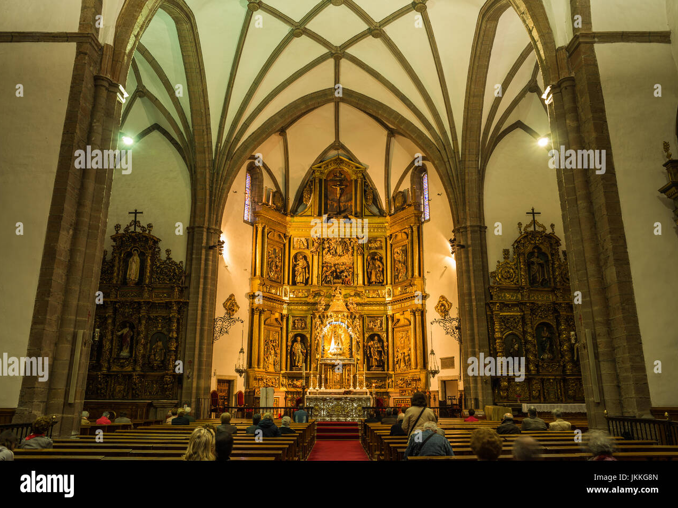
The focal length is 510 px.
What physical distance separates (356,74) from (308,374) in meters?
13.5

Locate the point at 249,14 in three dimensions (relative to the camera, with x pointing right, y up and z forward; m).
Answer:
(-3.16, 8.43, 18.08)

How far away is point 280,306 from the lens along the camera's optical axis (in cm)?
2481

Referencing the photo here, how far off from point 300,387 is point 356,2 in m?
16.2

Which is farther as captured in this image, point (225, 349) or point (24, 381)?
point (225, 349)

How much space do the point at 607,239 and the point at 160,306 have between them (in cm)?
1577

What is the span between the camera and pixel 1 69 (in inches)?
405

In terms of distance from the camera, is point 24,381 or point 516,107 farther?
point 516,107

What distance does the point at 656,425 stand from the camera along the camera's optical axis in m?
8.16

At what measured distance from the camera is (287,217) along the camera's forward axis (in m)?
26.3

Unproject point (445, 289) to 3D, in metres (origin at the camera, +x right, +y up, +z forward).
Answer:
(4.67, -1.58, 22.59)

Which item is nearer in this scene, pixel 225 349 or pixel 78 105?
pixel 78 105

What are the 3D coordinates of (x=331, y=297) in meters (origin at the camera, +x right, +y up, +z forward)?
(-0.39, -2.13, 24.97)

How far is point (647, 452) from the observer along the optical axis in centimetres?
497

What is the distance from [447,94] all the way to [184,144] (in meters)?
10.4

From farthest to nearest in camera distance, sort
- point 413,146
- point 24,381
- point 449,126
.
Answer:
point 413,146, point 449,126, point 24,381

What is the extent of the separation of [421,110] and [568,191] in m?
11.2

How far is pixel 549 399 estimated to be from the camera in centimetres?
1839

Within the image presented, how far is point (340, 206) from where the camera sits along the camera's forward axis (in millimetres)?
26938

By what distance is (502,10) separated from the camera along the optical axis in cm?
1665

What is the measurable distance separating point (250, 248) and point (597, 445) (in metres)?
21.2

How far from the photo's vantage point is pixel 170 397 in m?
18.3

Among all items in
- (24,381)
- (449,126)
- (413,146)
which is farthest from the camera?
(413,146)
